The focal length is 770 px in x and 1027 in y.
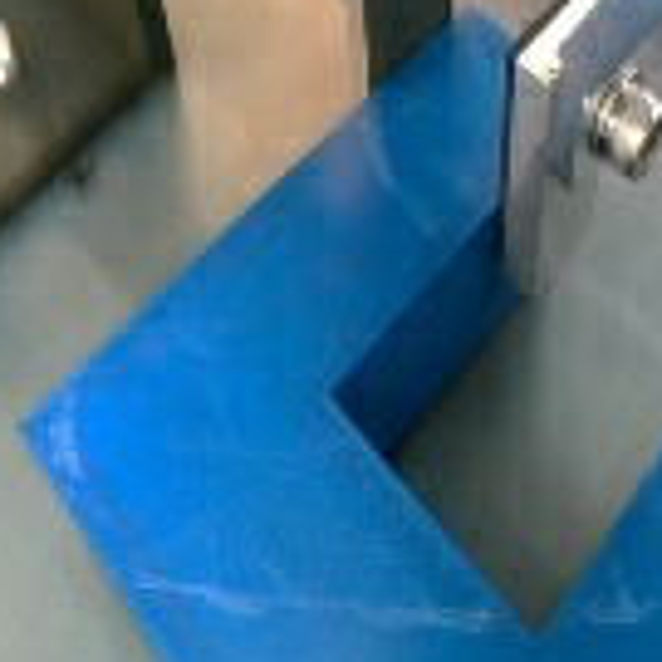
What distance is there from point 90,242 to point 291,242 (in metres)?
0.06

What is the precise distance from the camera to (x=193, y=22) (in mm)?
201

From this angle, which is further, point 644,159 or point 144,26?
point 144,26

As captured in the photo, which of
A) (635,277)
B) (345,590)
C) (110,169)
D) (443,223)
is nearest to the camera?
(345,590)

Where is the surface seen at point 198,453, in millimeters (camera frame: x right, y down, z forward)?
(-19, 13, 115)

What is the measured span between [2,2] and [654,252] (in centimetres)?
16.2

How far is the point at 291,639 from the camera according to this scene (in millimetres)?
102

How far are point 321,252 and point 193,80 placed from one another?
0.08 meters

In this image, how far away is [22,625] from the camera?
14.1 centimetres

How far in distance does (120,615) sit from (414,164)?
3.12 inches

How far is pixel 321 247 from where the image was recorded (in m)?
0.13

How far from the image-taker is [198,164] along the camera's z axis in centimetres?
18.1

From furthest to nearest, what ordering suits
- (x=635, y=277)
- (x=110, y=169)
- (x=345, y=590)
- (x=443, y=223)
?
(x=110, y=169) → (x=635, y=277) → (x=443, y=223) → (x=345, y=590)

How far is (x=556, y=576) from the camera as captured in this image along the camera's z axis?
0.14m

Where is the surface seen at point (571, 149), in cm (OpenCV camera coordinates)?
(3.7, -2.1, 11.4)

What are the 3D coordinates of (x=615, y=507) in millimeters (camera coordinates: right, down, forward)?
(54, 25, 140)

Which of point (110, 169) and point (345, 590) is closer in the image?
point (345, 590)

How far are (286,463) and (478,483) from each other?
4.8 centimetres

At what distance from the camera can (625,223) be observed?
0.547ft

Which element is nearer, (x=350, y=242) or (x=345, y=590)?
(x=345, y=590)

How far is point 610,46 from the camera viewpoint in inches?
4.26

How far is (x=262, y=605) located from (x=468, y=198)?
2.41 inches

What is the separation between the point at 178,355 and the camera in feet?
0.40
